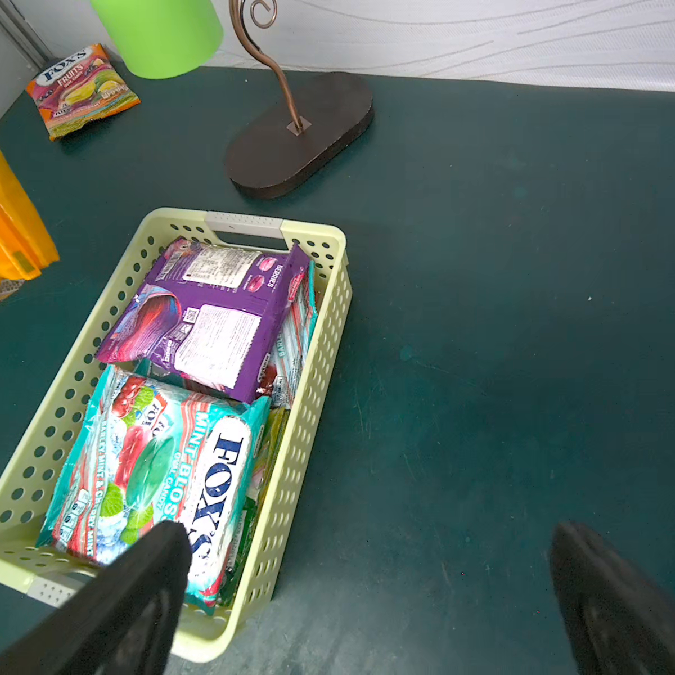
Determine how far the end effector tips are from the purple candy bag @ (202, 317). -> 282 millimetres
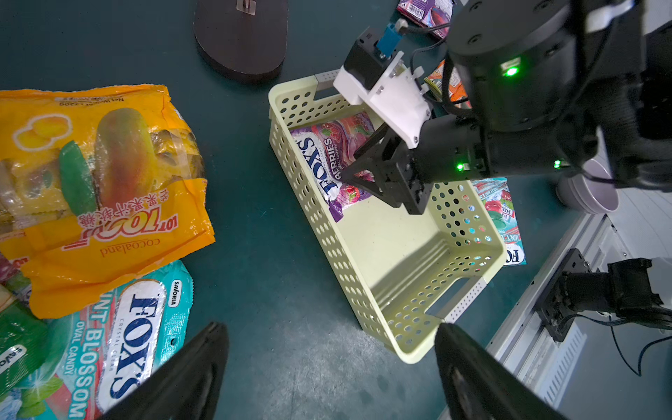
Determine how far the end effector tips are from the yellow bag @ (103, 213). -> 226 millimetres
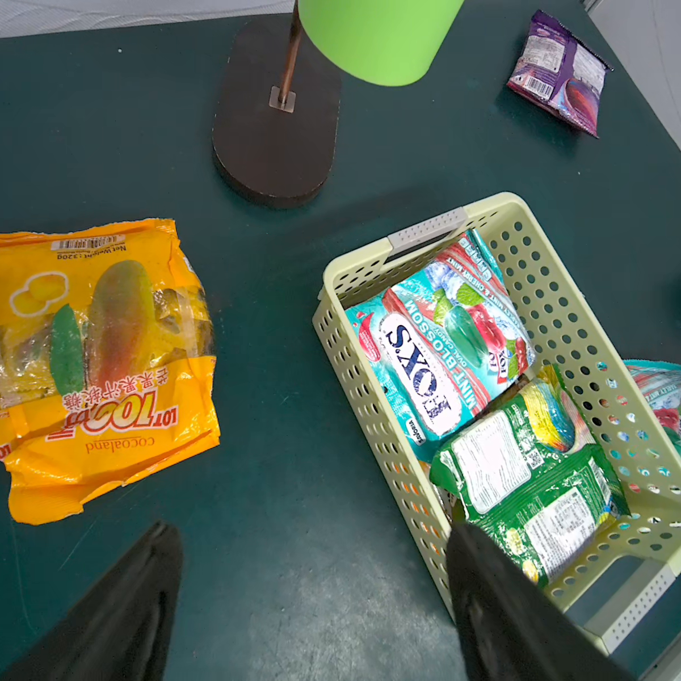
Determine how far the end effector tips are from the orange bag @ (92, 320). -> 219 millimetres
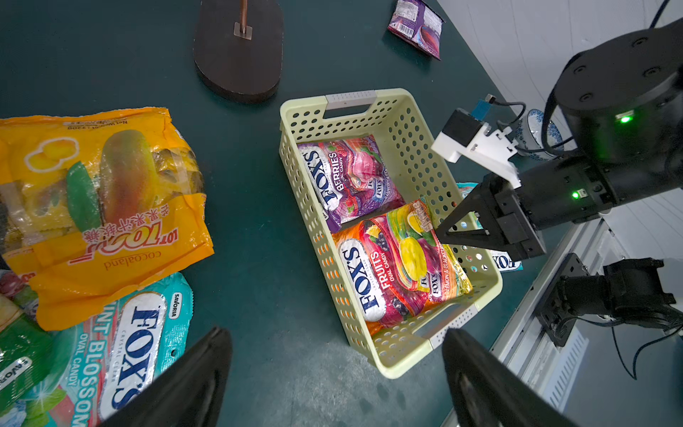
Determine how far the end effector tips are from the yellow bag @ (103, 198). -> 245 millimetres
